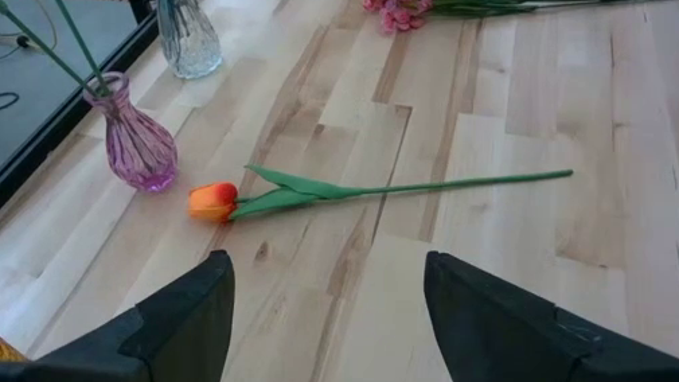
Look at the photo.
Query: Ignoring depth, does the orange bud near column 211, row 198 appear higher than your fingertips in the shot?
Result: Yes.
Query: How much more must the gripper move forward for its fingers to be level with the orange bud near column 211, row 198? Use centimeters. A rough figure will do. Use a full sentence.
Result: To be level with the orange bud near column 211, row 198, the gripper must still advance 25 cm.
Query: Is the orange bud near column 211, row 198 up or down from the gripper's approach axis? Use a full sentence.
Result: For pointing at the orange bud near column 211, row 198, the required vertical shift in the gripper frame is down.
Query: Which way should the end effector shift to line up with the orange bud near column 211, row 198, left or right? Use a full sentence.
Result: In the photo, the orange bud near column 211, row 198 is found to the left of the gripper.
